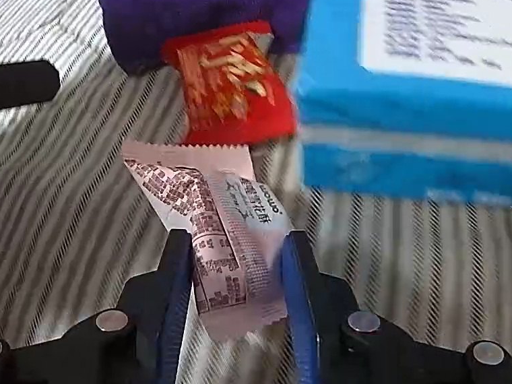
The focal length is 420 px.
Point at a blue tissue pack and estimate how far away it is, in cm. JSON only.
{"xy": [485, 75], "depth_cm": 10.9}
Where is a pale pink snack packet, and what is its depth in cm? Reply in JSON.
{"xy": [209, 211], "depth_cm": 12.1}
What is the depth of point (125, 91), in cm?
21.5
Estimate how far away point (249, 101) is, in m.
0.173
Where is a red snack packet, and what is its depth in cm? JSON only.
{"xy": [231, 90], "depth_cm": 17.3}
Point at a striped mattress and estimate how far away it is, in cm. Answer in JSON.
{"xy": [432, 316], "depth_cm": 12.0}
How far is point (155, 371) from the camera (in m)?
0.067
